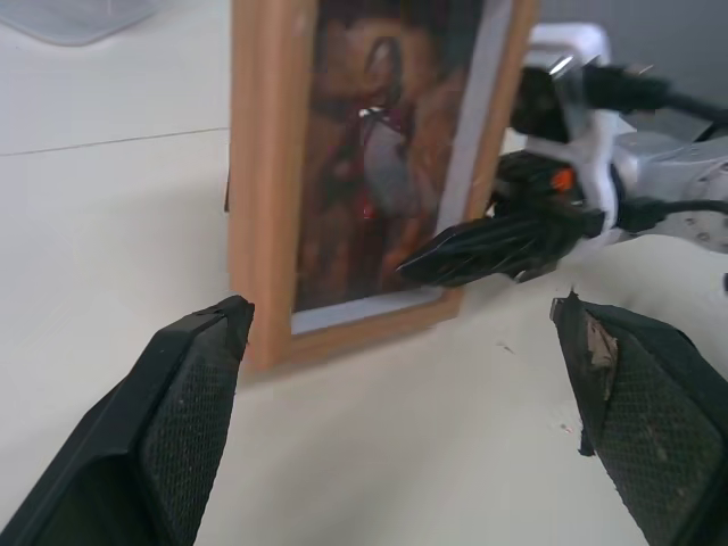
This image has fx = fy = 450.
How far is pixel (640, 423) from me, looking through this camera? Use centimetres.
7.1
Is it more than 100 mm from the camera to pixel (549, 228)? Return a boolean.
True
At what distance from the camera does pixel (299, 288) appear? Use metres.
0.179
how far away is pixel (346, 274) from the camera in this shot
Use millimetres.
189
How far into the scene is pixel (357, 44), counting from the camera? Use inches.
5.8
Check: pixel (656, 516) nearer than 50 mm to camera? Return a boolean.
False
